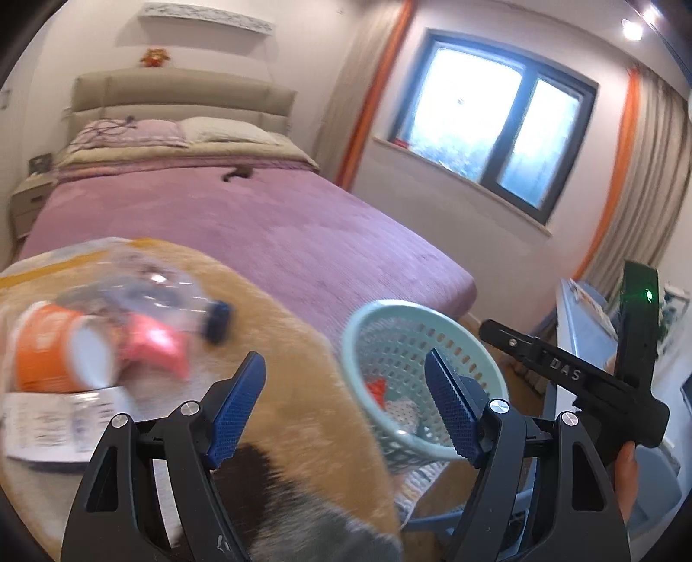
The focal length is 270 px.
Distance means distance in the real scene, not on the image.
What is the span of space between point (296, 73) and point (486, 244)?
222.7 cm

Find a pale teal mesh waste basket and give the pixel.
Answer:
[415,342]

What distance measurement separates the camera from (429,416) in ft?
1.499

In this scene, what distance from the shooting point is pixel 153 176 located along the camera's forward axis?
94.9 cm

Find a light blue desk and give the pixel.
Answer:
(584, 329)

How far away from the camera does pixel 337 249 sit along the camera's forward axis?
0.909 metres

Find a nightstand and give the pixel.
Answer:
(28, 203)

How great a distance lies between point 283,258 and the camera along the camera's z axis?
2.448 feet

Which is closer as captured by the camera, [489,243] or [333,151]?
[489,243]

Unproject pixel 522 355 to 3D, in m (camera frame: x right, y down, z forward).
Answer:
(0.119, 0.046, 0.148)

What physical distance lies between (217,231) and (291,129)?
2.015 meters

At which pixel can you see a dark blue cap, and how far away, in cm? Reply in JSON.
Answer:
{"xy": [217, 322], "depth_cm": 21.1}

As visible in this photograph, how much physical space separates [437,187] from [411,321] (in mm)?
1720

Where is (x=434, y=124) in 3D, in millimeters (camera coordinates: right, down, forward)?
(737, -1360, 1848)

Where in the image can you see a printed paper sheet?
(56, 419)

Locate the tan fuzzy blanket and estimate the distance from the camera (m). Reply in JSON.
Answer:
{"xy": [281, 346], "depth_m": 0.250}

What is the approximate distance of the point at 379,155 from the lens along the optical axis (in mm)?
2130

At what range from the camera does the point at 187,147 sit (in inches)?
44.88

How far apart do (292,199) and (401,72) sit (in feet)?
5.661

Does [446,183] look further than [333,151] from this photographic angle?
No

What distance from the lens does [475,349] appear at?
408 millimetres

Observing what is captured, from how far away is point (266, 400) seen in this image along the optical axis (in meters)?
0.201
